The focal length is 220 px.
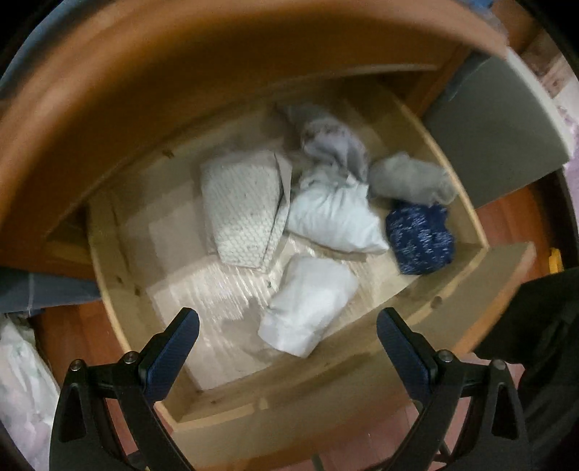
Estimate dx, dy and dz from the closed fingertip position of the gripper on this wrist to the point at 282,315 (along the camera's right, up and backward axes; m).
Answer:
(-0.006, -0.030, -0.071)

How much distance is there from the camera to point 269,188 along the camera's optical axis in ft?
0.633

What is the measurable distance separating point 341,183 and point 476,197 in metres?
0.269

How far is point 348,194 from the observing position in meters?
0.216

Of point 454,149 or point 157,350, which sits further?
point 454,149

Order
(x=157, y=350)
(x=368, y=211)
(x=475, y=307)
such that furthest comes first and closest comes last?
(x=368, y=211)
(x=475, y=307)
(x=157, y=350)

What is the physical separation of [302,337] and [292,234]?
0.362 feet

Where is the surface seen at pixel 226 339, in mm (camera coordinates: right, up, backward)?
(-67, -103, -223)

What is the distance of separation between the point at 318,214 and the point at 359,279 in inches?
3.52

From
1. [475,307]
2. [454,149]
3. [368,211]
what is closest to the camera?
[475,307]

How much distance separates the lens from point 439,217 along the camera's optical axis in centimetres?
21.1

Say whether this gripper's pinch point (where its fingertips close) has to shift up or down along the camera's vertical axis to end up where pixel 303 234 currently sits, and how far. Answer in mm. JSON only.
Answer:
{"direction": "up", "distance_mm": 46}

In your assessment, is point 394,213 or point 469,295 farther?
point 394,213

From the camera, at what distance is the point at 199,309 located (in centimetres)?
22.6

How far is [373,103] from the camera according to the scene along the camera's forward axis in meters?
0.223

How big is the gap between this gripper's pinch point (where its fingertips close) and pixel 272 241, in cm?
8.2

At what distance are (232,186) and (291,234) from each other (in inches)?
3.30

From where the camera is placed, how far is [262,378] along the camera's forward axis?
0.672 feet

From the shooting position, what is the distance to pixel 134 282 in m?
0.207

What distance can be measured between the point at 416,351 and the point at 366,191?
0.181 m

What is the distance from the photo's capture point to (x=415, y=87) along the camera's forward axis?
6.54 inches

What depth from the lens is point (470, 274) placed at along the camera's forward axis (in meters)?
0.178

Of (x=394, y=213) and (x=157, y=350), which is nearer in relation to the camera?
(x=157, y=350)

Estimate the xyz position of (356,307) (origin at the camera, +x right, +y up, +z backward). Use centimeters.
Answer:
(7.6, -6.8, -23.4)

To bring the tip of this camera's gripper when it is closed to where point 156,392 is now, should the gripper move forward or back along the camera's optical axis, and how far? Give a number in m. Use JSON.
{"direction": "back", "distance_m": 0.073}

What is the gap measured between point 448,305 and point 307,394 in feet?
0.491

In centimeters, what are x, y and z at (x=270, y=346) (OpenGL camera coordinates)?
(-1.9, -11.0, -22.4)
